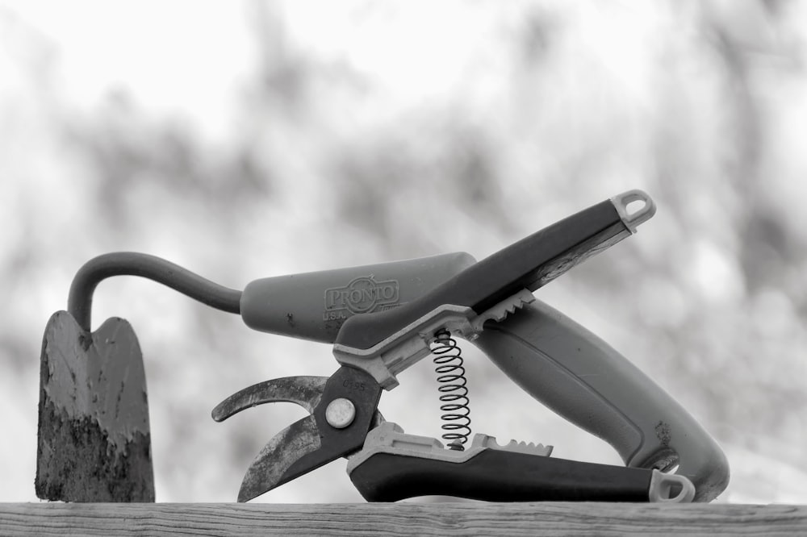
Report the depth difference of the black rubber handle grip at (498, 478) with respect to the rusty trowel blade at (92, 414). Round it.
-14 cm

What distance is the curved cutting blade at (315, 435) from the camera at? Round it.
57 cm

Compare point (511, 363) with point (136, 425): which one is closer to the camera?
point (511, 363)

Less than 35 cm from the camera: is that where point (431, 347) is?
no

